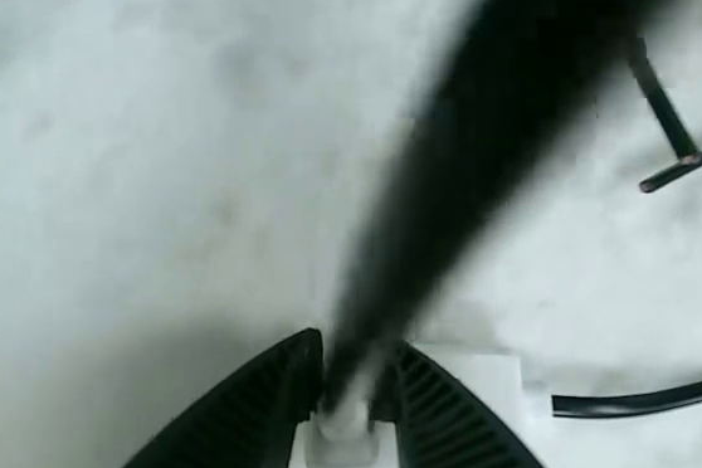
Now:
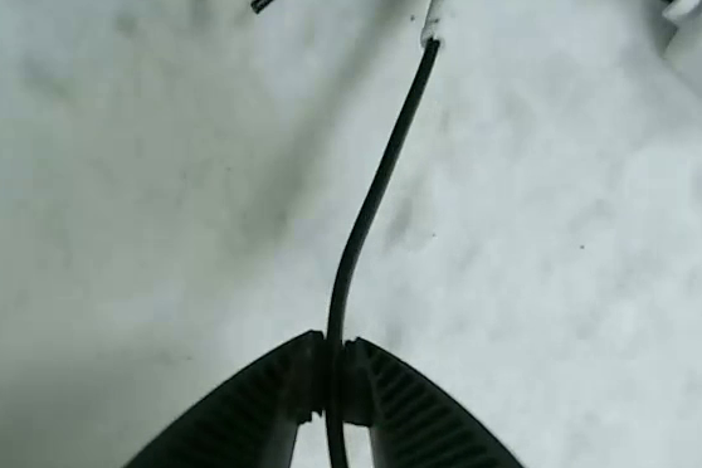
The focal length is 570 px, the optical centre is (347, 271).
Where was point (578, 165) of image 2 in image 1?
out of view
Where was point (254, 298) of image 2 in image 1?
[550, 449]
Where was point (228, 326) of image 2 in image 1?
out of view
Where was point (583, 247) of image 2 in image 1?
out of view
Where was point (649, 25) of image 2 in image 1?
out of view
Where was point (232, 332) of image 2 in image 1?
out of view
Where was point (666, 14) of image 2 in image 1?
out of view
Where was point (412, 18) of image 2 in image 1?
out of view
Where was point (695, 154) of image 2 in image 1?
out of view
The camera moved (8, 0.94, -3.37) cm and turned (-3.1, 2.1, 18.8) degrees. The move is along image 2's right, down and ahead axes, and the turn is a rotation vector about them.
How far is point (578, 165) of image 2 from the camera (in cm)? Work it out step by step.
Match in image 1: out of view, so can't triangulate
Depth ≈ 17.0 cm
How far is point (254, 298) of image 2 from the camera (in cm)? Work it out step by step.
Match in image 1: (550, 449)
Lens distortion: small
Without the rotation = (550, 449) rotated by (3.1, -2.1, -18.8) degrees = (565, 345)
Parallax in x = 565 - 254 = 311 px
Pixels from centre = 565 - 347 = 218 px
Depth = (focal length · move right - pixels from centre · move ahead) / parallax = (570 · 8 - 218 · (-3.37)) / 311 = (4560 - (-734.66)) / 311 = 5294.66 / 311 = 17.0 cm
